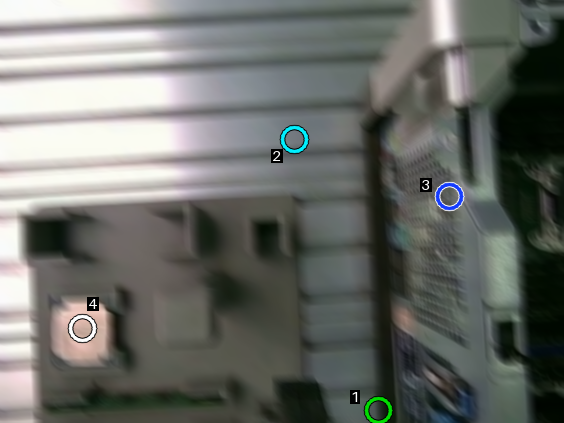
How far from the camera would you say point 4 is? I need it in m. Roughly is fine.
0.34m.
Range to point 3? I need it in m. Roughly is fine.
0.24m.
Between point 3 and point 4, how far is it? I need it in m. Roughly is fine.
0.28m.
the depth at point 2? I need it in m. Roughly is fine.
0.37m.
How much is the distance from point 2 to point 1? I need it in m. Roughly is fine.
0.24m.
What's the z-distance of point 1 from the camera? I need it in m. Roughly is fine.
0.36m.
